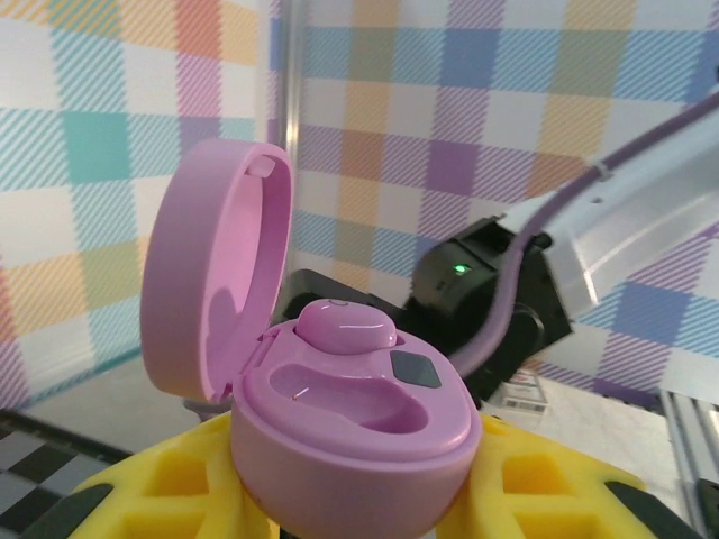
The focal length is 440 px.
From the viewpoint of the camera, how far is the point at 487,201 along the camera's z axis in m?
0.757

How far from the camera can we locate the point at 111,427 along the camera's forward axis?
20.12 inches

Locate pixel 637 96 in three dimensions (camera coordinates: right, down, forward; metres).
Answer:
(0.406, -0.250, 0.623)

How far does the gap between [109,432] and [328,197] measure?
1.867ft

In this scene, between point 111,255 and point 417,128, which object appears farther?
point 417,128

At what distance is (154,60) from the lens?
609 millimetres

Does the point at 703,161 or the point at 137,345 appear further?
the point at 137,345

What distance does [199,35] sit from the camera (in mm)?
664

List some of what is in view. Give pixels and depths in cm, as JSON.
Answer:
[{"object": "pink case", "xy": [349, 431], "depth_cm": 5.4}]

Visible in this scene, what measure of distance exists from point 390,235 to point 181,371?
2.640 ft

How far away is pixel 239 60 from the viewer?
29.50 inches

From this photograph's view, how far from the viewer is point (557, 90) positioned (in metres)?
0.666

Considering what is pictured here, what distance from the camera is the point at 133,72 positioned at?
58.5cm

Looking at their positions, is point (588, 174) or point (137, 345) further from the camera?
point (137, 345)

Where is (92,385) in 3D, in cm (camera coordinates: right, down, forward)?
(-34.6, 15.3, 58.1)

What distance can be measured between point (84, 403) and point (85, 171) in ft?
0.965

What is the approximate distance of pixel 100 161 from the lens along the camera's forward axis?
573mm

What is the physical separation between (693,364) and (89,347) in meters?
0.900
